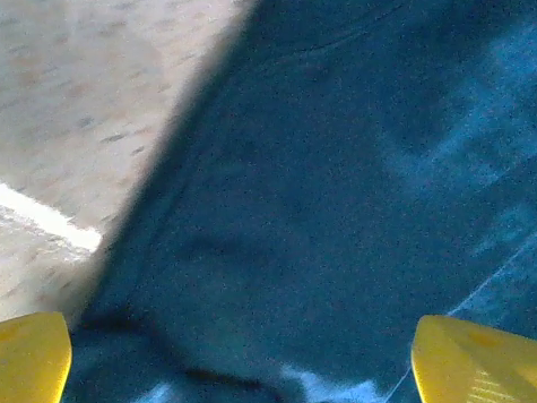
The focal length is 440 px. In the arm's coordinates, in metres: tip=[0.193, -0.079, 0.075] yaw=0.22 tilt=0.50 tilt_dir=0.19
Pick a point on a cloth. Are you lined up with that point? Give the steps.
Cloth: pixel (378, 166)
Going straight down, the gripper lands at: (144, 197)
Error right in the image ~ 0.097 m
Error up in the image ~ -0.009 m (measured in the arm's xy plane; from this camera angle, the point appears above the landing spot)
Image right, in the arm's axes = (cos(yaw), sin(yaw)) = (cos(0.22), sin(0.22)) = (0.976, 0.218)
Image up, in the arm's axes = (-sin(yaw), cos(yaw)) = (-0.218, 0.976)
Move = error right * image right + error up * image up = 0.097 * (0.976, 0.218) + (-0.009) * (-0.218, 0.976) = (0.097, 0.012) m
Target = tip + move = (0.193, -0.079) + (0.097, 0.012) = (0.290, -0.067) m
Length of the move = sqrt(0.097**2 + 0.012**2) = 0.098 m
Lined up (within 0.02 m)? 0.098 >= 0.02, so no
